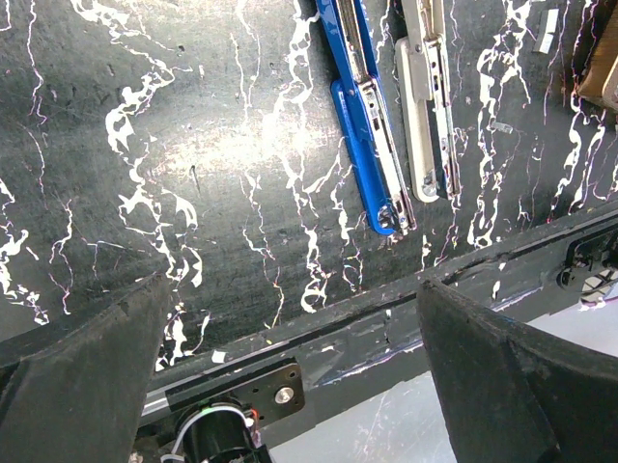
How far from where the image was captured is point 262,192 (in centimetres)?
33.5

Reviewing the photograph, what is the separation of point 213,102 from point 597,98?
0.38 metres

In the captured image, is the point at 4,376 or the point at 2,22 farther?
the point at 2,22

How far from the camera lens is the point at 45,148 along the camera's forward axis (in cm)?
25.6

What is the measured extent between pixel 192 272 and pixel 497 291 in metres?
0.40

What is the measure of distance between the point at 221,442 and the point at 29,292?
19.3cm

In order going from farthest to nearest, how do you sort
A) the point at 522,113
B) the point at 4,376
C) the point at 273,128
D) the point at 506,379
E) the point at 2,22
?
the point at 522,113 > the point at 273,128 > the point at 2,22 > the point at 506,379 > the point at 4,376

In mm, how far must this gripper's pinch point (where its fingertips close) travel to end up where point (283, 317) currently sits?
255

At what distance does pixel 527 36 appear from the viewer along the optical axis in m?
0.40

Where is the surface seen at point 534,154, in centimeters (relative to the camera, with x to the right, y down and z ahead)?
(24.9, -8.5, 46.6)

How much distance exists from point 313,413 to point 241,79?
359mm

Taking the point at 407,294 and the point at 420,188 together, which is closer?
the point at 420,188

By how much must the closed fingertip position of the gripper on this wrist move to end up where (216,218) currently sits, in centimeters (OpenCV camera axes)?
(-6.6, -2.9, 17.7)

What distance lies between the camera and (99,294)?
1.010 feet

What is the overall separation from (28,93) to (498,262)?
501 millimetres

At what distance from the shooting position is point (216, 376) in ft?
1.29

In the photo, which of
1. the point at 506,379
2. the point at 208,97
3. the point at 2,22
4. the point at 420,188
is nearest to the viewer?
the point at 506,379

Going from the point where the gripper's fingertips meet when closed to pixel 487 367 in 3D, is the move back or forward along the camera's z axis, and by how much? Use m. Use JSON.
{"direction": "back", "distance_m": 0.052}

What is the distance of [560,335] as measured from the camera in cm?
65.5

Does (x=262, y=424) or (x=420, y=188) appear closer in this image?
(x=420, y=188)

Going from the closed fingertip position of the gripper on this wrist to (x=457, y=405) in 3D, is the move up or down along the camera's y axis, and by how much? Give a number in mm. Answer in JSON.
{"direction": "down", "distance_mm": 29}

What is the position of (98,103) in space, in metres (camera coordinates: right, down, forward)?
(-0.134, -0.081, 0.261)

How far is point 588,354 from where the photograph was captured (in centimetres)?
8.3

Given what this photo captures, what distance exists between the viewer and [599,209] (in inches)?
22.36

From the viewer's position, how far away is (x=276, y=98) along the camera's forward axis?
312 mm

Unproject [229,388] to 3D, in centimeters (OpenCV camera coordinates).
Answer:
(-7.7, 15.1, 39.7)

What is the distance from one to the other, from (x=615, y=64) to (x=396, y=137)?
0.22m
